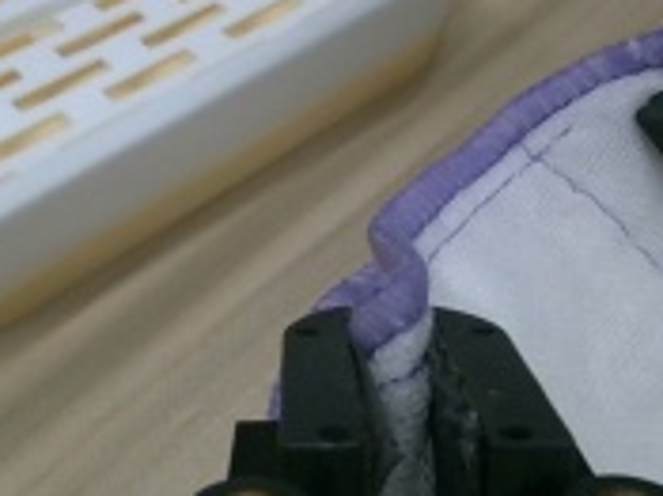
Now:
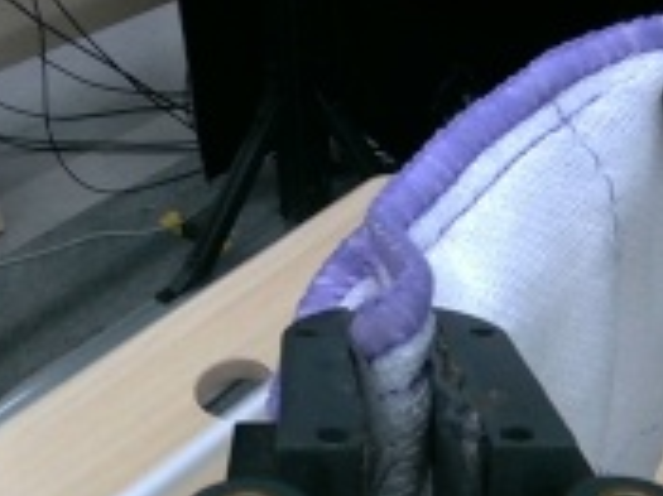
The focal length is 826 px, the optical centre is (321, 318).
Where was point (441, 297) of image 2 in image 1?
moved
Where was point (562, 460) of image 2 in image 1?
on the gripper
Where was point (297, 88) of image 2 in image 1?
out of view
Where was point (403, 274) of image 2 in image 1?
moved
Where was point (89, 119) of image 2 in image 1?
out of view
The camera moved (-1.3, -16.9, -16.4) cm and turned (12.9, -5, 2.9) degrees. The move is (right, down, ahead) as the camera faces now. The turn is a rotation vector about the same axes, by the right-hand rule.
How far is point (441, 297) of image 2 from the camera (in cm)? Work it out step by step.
Match in image 1: it moved, so can't triangulate
Depth ~ 11.0 cm
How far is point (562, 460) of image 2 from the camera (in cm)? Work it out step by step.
Match in image 1: it moves with the camera, so can't triangulate
Depth ~ 7.1 cm
